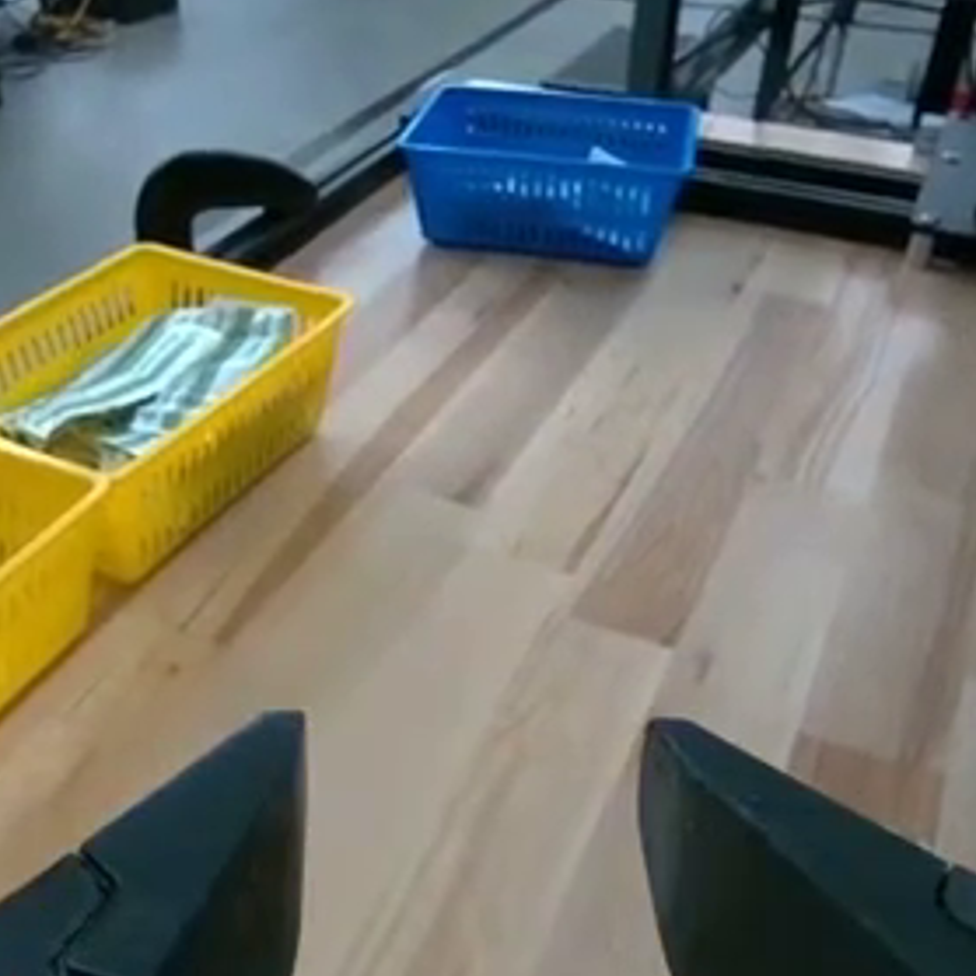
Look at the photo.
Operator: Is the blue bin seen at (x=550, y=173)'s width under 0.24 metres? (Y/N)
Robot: Y.
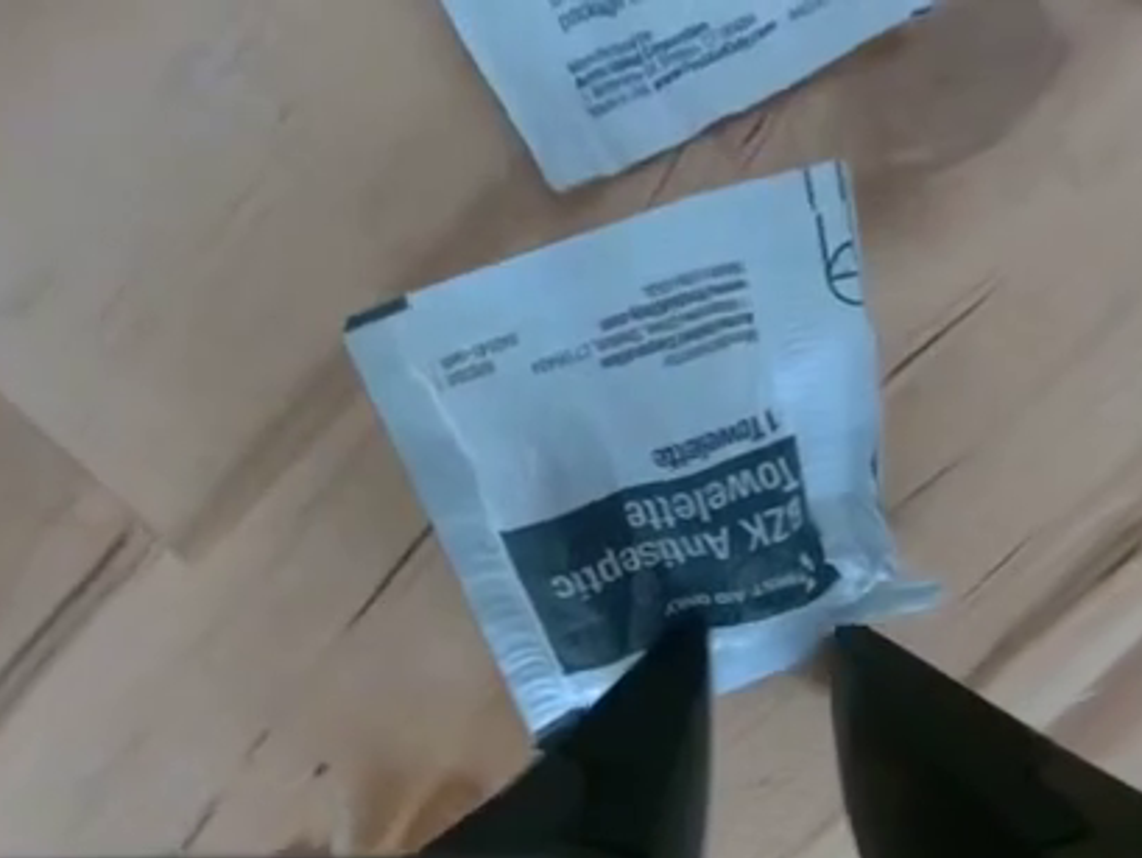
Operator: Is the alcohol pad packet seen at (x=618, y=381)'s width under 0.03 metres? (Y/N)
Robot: N.
